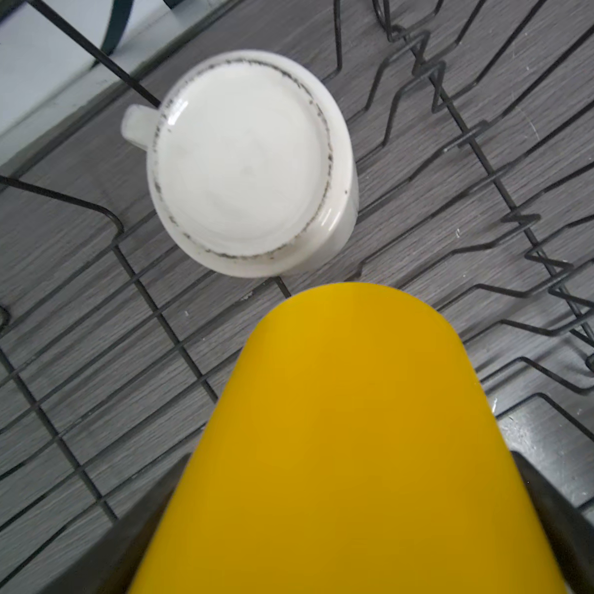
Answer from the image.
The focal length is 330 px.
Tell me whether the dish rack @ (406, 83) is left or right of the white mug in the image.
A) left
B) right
B) right
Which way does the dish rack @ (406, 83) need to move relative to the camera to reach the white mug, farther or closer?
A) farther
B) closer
B) closer
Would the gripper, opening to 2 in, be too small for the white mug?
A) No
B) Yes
B) Yes
